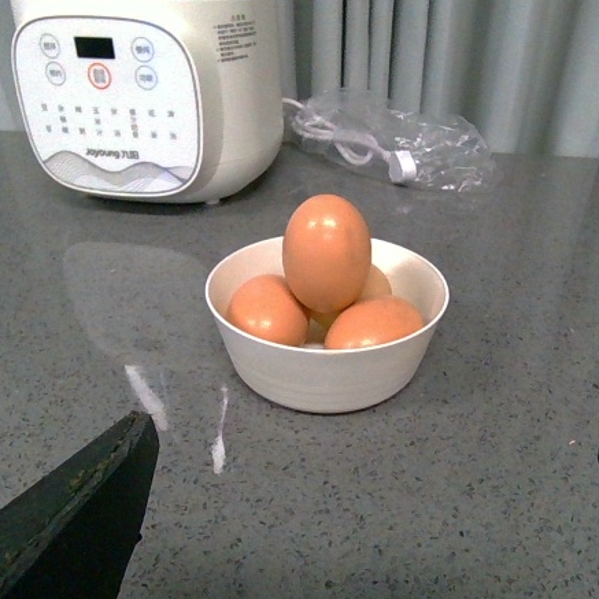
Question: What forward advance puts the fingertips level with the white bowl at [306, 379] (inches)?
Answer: 4.4 in.

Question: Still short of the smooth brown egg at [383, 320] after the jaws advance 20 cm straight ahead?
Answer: Nope.

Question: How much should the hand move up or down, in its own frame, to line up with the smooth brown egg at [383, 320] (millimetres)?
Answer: 61 mm down.

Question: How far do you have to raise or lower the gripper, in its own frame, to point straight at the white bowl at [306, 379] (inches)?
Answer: 2.9 in down.

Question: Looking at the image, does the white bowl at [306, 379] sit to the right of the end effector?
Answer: Nope.

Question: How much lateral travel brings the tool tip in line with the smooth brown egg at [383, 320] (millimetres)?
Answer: 18 mm to the right.

